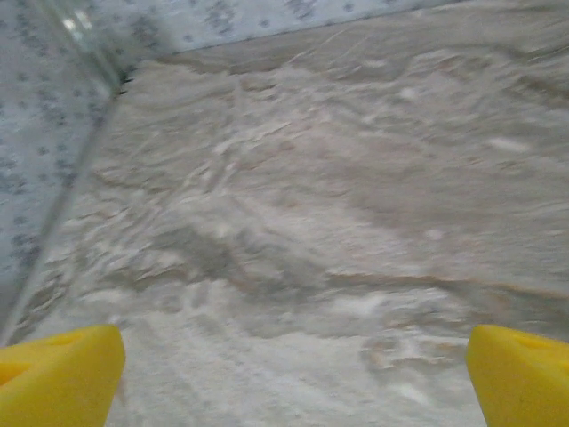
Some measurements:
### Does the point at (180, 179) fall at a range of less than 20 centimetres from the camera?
no

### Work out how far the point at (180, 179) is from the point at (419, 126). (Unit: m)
about 0.246 metres

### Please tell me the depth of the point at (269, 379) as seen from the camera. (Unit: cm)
about 23.5 centimetres

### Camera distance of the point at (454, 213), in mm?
about 277 millimetres

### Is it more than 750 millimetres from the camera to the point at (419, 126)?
no

